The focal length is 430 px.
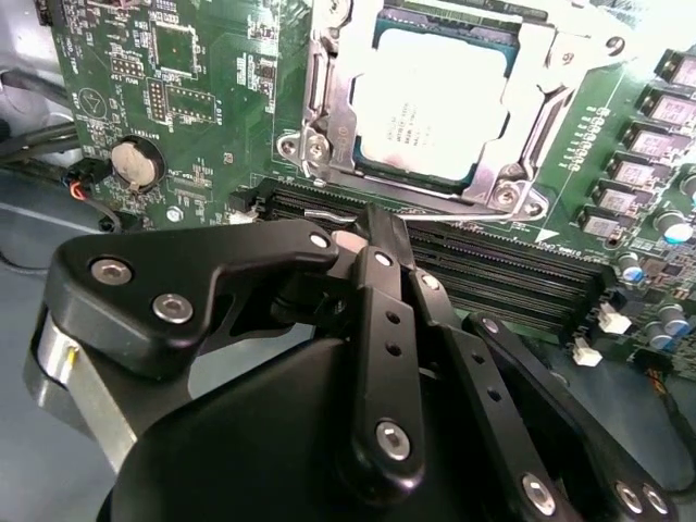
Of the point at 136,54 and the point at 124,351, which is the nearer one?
the point at 124,351

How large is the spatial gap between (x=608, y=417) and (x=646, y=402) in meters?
0.022

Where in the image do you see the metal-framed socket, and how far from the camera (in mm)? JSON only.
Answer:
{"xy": [327, 143], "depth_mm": 157}

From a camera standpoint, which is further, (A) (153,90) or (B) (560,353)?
(B) (560,353)

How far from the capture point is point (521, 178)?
0.149 m

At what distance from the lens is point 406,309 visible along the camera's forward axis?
0.102 m

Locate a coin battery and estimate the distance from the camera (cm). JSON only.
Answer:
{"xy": [136, 163], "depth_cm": 18.2}

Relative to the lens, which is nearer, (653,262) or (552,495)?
(552,495)

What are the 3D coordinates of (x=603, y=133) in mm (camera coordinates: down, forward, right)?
(-40, 139, 83)

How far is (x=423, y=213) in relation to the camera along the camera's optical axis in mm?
170

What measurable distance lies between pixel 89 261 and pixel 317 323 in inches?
2.25

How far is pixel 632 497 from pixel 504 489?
35 mm

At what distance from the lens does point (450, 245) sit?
17.5 centimetres

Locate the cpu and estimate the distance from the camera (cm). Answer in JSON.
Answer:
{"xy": [435, 100], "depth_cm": 13.7}

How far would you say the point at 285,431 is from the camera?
0.219ft

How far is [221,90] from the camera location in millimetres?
160

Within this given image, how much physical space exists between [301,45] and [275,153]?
42 mm

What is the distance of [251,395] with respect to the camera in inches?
2.75

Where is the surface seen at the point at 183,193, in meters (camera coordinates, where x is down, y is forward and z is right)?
(-0.029, 0.193, -0.073)

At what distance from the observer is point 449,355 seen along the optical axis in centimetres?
9.6
